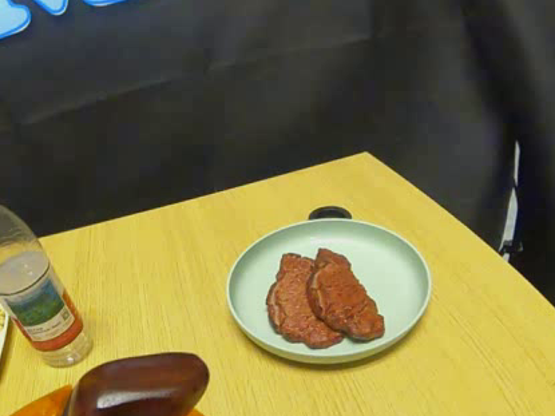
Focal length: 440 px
**Question:** For this image, is the camera closer to the pale green plate at <377, 252> or not, when compared with the spot at pixel <90, 23>? Return a boolean.
**Answer:** true

**Question:** Give the 3D distance separating the pale green plate at <377, 252> and the wooden spoon at <130, 412>. Give it in cm. Answer in a sentence.
**Answer:** A straight line from the pale green plate at <377, 252> to the wooden spoon at <130, 412> would be 42.0 cm long.

**Question:** What depth would a depth sensor at the camera report for the wooden spoon at <130, 412>? Give it in cm. Answer in a sentence.
**Answer:** The camera is separated from the wooden spoon at <130, 412> by 7.5 cm.

**Question:** Could you estimate how far the spot at pixel <58, 260> is from the camera? Give it in cm. Answer in a sentence.
**Answer:** The spot at pixel <58, 260> appears at a camera distance of 53.3 cm.

